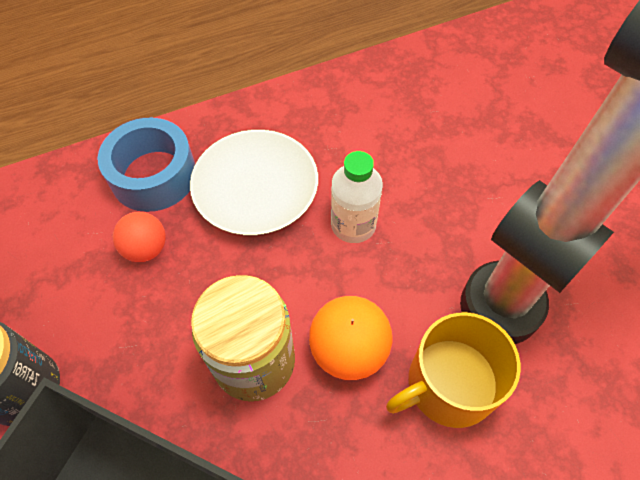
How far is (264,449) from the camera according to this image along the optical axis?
54.7cm

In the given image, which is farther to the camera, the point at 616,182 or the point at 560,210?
the point at 560,210

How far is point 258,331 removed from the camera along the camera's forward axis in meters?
0.472

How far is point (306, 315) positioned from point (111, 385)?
21.5cm

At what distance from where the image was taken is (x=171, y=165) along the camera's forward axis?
656 millimetres

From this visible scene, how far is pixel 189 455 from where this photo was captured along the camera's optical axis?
43.1 centimetres

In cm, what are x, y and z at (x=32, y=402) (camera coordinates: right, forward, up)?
(-23.2, 45.2, -13.1)

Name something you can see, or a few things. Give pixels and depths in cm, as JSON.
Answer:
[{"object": "ball", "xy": [139, 237], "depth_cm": 60.5}]

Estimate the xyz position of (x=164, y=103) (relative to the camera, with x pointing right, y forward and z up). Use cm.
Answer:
(-46.7, 168.1, 41.0)

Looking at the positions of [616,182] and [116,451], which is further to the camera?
[116,451]

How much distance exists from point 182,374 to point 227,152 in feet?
0.913

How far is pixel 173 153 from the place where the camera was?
71.8cm

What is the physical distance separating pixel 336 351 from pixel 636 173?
0.288 m

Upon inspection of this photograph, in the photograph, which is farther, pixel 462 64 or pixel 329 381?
pixel 462 64

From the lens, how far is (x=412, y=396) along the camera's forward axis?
50.5 cm

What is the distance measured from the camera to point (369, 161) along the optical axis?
1.864 feet

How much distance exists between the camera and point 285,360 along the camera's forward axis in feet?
1.700

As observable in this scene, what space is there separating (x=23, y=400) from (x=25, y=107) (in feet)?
4.647
